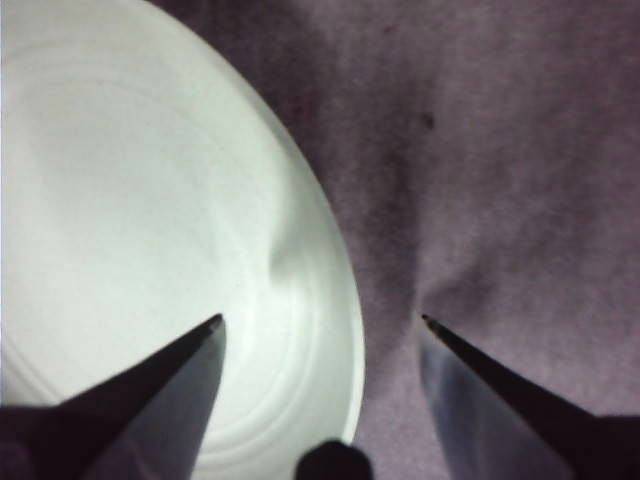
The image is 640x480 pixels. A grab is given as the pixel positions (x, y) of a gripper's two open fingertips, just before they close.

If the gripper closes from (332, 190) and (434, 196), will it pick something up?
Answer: No

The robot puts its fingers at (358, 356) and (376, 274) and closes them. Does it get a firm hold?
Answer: No

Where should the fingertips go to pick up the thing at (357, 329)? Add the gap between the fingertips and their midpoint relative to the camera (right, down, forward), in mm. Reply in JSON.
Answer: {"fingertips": [[322, 317], [416, 316]], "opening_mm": 30, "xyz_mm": [12, 25, 141]}

